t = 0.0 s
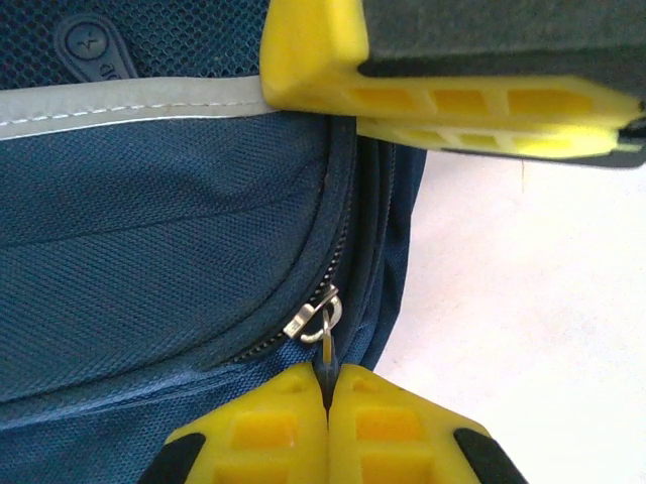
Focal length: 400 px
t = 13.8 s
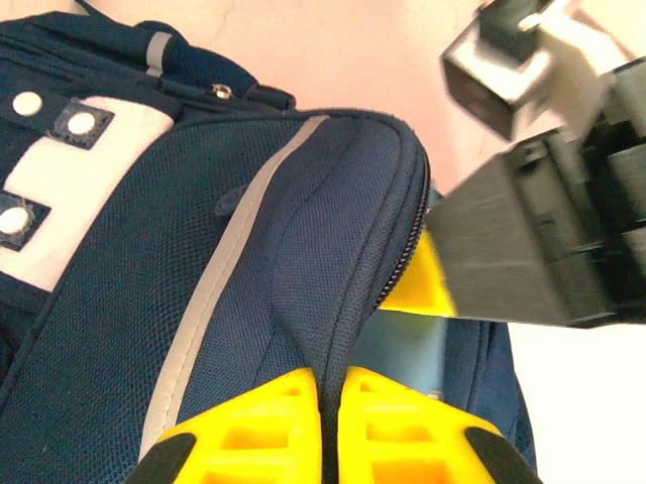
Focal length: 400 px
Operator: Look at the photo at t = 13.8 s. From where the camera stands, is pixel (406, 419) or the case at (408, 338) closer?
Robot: Pixel (406, 419)
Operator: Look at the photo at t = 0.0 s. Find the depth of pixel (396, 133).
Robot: 8.8 cm
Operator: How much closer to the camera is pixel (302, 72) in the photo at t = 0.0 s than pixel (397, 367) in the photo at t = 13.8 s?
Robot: 7.4 cm
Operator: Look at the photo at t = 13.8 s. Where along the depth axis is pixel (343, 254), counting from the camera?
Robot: 9.5 cm
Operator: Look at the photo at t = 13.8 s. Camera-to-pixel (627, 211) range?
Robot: 10.4 cm
